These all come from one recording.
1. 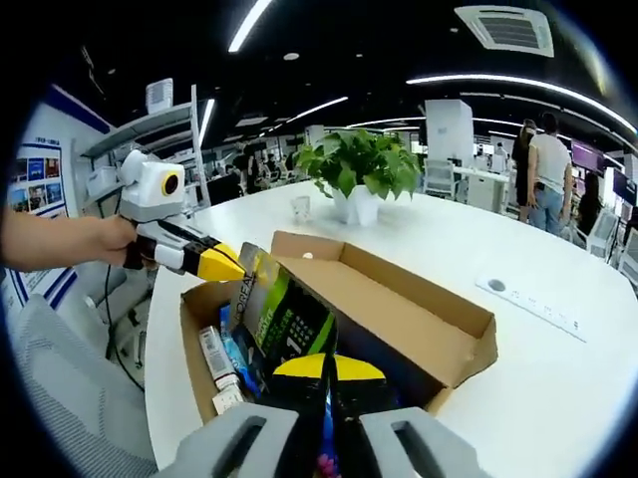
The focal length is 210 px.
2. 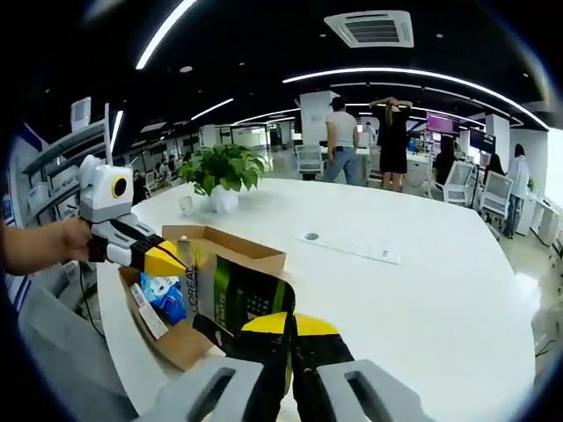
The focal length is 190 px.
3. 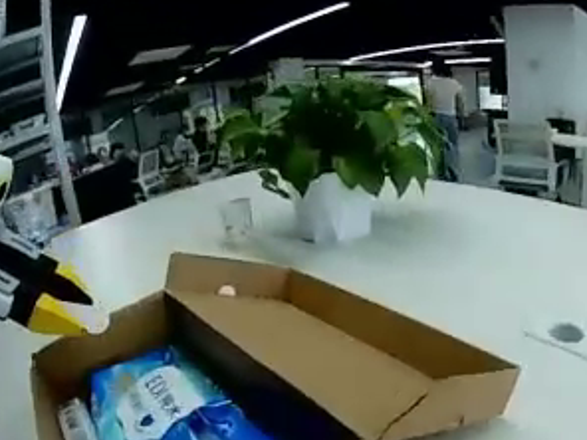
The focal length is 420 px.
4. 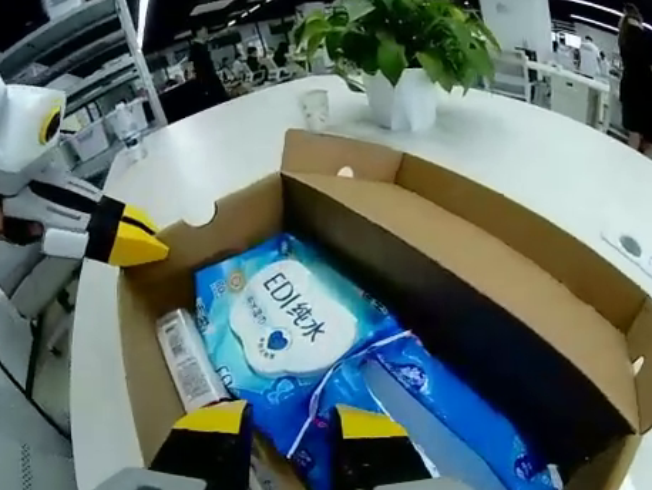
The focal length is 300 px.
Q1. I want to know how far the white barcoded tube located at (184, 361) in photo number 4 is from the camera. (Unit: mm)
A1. 166 millimeters.

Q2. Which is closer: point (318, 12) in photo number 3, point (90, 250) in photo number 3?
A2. Point (90, 250) in photo number 3 sits closer.

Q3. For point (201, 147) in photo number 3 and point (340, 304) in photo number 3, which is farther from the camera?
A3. Point (201, 147) in photo number 3, by depth.

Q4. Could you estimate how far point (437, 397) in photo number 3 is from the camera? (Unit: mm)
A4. Close to 181 millimeters.

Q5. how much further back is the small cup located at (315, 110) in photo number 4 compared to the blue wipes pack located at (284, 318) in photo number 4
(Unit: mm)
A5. The gap is 404 millimeters.

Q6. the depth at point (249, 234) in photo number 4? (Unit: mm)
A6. 253 millimeters.

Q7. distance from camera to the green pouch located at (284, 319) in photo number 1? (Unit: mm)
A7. Maybe 157 millimeters.

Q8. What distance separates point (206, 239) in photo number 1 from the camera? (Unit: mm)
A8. 206 millimeters from the camera.

